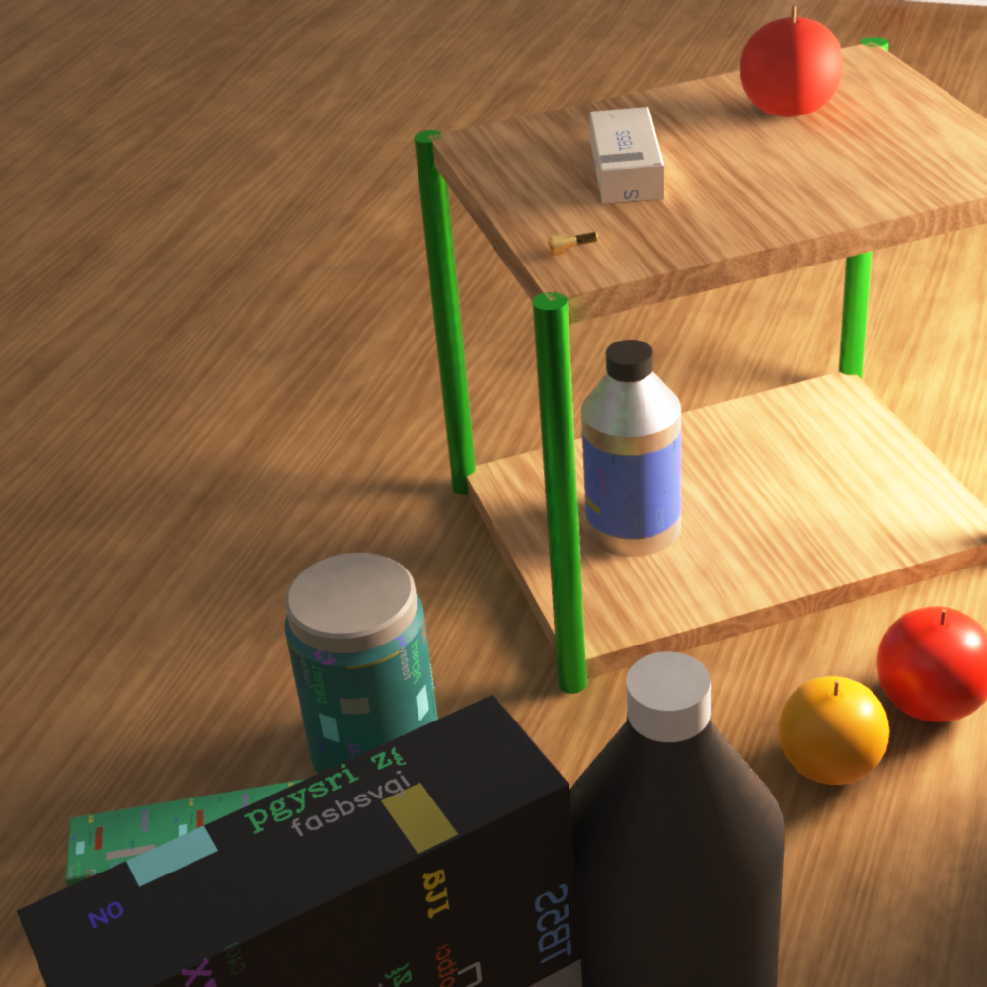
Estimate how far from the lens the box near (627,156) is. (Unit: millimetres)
936
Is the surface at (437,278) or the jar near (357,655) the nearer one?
jar near (357,655)
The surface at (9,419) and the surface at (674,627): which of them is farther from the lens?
surface at (9,419)
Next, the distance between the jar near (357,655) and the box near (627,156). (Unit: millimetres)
324
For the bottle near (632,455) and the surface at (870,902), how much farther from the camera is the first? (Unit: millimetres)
166
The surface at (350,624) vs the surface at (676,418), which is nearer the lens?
surface at (350,624)
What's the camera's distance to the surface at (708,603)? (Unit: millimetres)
1052
